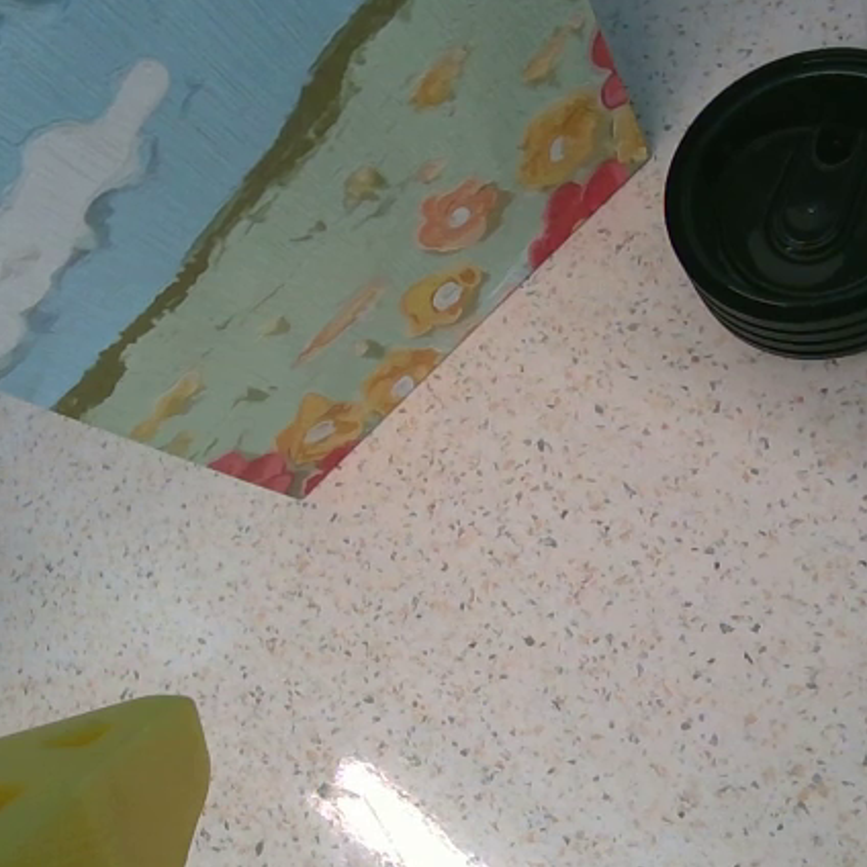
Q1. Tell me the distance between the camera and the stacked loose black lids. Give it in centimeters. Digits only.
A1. 25

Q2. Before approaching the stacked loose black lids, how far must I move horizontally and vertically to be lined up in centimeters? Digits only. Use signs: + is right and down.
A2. (+9, -3)

